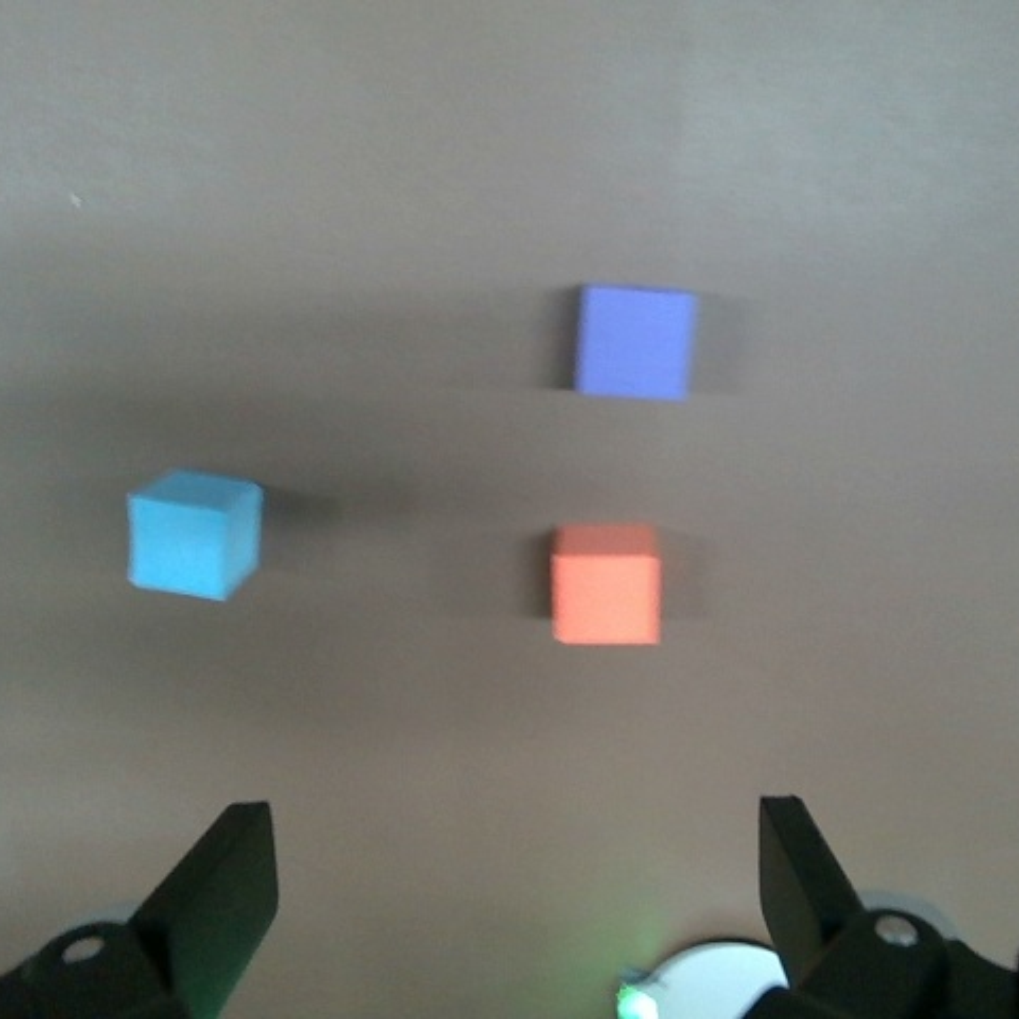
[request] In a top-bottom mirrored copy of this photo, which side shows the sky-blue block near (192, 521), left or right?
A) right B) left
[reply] B
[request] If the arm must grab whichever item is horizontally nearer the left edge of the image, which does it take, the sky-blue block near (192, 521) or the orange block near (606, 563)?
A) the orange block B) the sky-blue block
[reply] B
